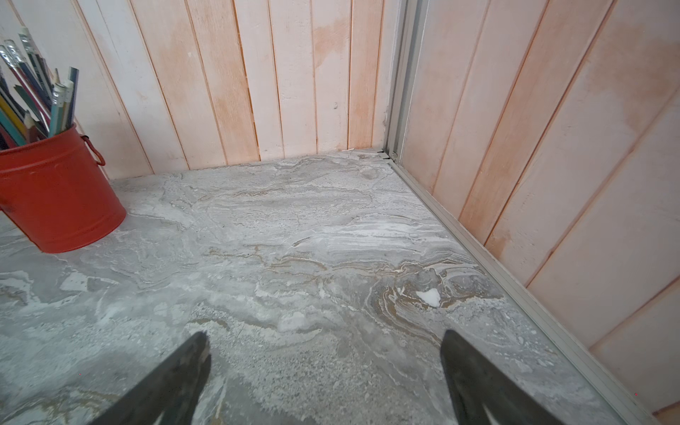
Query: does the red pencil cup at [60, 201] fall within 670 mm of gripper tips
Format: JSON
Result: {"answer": true}
